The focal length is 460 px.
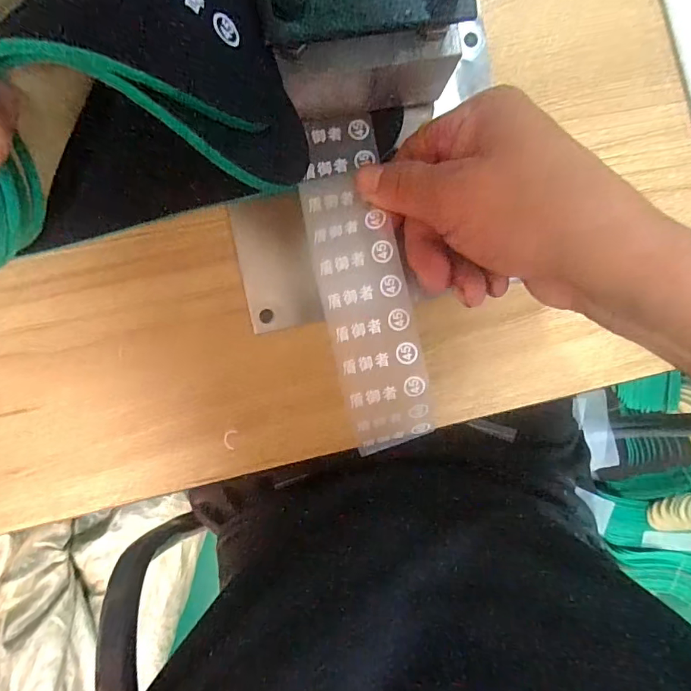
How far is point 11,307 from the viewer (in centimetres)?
22.4

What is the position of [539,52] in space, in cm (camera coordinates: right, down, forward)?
(10.0, -15.2, 24.1)

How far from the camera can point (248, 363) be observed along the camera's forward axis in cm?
23.4

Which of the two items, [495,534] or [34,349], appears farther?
[495,534]

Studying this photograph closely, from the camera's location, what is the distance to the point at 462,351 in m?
0.241

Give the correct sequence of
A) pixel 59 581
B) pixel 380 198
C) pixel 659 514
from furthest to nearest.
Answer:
pixel 659 514 > pixel 59 581 > pixel 380 198

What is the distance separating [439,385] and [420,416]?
21mm

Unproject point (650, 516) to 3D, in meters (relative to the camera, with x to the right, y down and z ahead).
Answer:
(0.630, 0.353, 0.956)

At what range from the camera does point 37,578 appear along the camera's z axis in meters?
0.710

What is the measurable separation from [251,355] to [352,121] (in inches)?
4.95

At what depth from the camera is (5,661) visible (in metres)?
0.710

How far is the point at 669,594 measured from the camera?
0.970 m

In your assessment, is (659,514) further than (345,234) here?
Yes

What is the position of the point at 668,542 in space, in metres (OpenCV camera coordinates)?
(0.664, 0.406, 0.954)

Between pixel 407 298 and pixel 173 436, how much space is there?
135 mm

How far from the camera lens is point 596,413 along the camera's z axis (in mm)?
573

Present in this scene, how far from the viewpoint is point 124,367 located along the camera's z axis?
0.231 m

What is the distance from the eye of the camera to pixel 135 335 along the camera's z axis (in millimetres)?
231

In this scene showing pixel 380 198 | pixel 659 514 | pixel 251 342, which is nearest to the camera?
pixel 380 198

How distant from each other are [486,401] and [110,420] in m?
0.192

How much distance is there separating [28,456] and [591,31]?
358 millimetres

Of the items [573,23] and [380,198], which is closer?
[380,198]

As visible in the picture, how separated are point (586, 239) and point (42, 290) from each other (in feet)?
0.787
